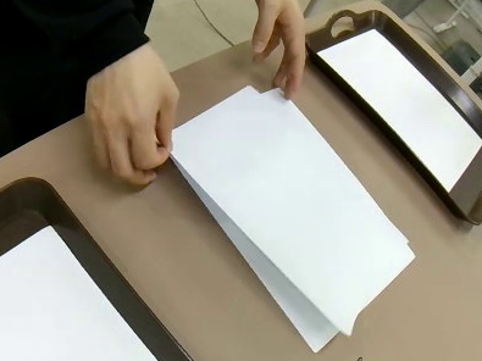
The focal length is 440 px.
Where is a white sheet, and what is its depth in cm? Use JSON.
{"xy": [311, 232], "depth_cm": 49.9}
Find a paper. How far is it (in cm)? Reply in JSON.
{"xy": [366, 60], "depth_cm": 67.0}
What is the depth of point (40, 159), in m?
0.44
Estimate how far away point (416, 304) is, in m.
0.50
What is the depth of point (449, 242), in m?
0.56
